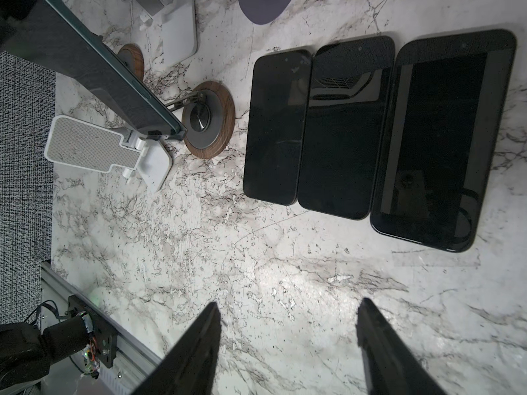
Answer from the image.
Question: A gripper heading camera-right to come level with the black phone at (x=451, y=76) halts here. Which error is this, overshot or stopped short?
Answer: Stopped short.

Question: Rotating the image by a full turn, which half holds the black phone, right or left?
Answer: Right.

